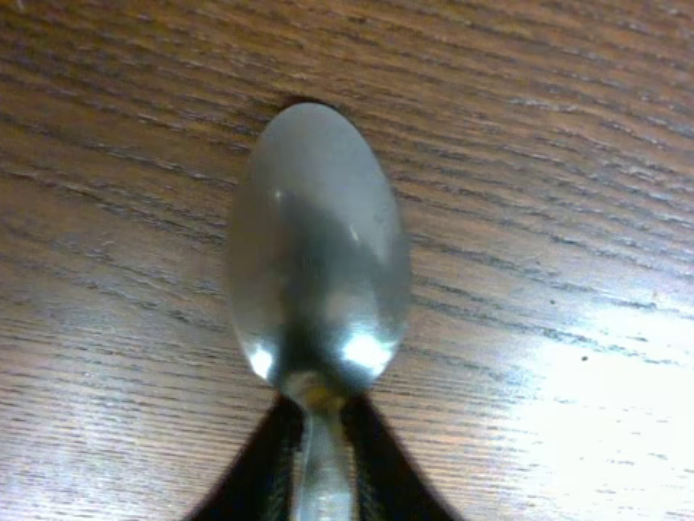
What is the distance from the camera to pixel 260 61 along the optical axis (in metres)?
0.067

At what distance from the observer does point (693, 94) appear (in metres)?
0.072

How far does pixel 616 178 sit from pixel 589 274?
1.7 cm

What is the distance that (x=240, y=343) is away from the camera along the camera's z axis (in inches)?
3.41

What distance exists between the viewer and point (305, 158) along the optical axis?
0.071 m

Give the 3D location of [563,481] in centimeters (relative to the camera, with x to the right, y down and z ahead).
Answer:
(4.8, 4.9, 10.6)

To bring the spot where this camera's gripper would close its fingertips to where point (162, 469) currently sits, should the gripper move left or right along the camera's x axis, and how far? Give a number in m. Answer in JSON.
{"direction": "left", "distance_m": 0.035}

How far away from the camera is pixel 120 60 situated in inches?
2.62

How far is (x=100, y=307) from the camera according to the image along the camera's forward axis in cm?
8.3

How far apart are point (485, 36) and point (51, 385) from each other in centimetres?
10.0

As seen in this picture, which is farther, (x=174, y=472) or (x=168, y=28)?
(x=174, y=472)

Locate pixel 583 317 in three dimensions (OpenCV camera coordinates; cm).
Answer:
(4.3, 1.0, 8.8)

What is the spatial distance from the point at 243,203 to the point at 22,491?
89 millimetres

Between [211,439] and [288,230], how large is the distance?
5.2 centimetres

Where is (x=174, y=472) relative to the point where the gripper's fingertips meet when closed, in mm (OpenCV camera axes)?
(-33, 13, 6)

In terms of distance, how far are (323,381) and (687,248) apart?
0.067 meters

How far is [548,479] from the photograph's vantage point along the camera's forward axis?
0.105 m

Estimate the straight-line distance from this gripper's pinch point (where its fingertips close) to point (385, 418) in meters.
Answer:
0.013

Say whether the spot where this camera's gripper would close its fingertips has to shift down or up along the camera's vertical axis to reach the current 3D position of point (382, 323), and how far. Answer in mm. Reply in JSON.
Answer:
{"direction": "up", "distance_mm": 23}

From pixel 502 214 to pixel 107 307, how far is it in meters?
0.071

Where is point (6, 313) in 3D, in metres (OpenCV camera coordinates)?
(-0.063, 0.010, 0.083)

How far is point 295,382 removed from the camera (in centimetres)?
8.7

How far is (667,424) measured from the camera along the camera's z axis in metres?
0.099

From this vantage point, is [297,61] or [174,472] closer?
[297,61]
